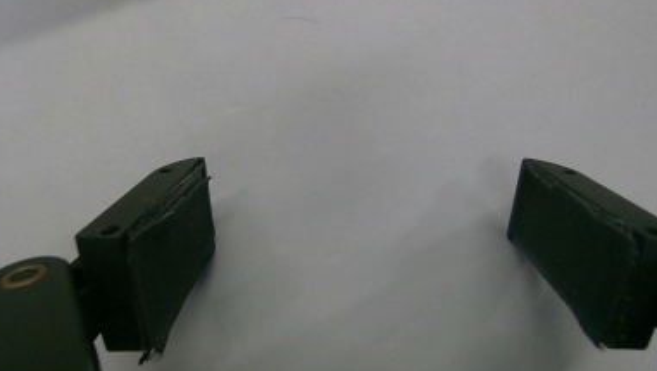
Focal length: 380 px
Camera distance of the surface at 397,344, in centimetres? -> It's about 9.5 centimetres away.
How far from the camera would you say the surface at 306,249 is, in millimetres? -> The surface at 306,249 sits about 106 millimetres away.
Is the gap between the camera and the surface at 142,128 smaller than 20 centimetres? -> Yep.
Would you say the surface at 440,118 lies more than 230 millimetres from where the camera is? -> Nope.
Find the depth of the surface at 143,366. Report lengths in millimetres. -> Roughly 94 millimetres from the viewpoint.
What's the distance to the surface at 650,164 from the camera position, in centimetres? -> Approximately 11.5 centimetres.
